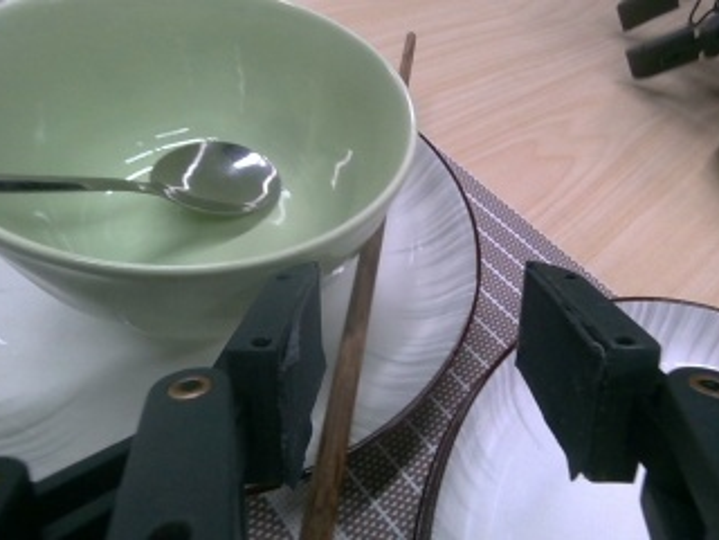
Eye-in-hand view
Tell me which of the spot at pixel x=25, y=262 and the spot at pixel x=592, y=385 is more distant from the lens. Out of the spot at pixel x=25, y=262 and the spot at pixel x=592, y=385, the one further from the camera is the spot at pixel x=25, y=262.
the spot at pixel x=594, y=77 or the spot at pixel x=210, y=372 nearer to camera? Comparing the spot at pixel x=594, y=77 and the spot at pixel x=210, y=372, the smaller distance from the camera belongs to the spot at pixel x=210, y=372.
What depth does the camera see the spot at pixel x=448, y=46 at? The depth at the spot at pixel x=448, y=46 is 12.6 inches.
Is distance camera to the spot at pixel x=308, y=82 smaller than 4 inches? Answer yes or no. No.
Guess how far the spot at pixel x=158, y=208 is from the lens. From the viewpoint of this photo, the spot at pixel x=158, y=208 is 6.9 inches away.
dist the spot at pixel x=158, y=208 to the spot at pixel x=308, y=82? A string stretched from the spot at pixel x=158, y=208 to the spot at pixel x=308, y=82 would measure 2.8 inches.
